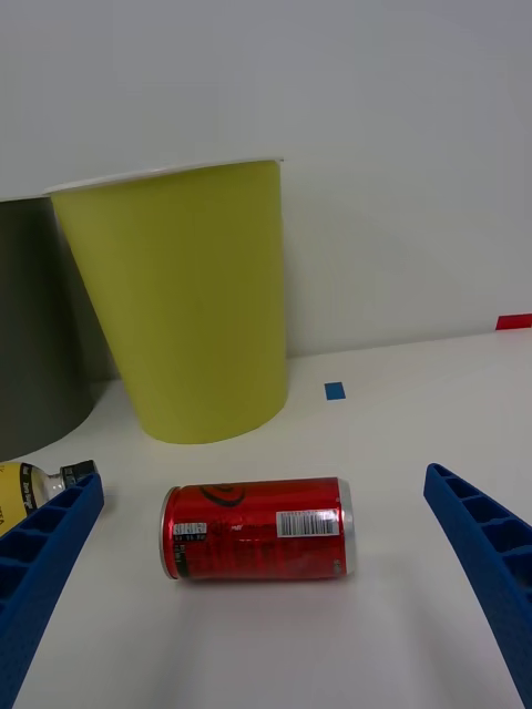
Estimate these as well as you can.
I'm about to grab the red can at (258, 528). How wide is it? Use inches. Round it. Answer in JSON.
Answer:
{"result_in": 2}
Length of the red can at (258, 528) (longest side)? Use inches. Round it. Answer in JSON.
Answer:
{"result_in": 4}
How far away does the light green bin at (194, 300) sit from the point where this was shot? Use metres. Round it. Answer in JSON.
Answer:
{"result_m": 0.34}
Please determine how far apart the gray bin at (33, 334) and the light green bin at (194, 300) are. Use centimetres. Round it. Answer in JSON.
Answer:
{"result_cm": 17}
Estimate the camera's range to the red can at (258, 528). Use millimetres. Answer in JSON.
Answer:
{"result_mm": 230}
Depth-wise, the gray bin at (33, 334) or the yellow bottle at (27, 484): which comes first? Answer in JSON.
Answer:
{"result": "yellow bottle"}
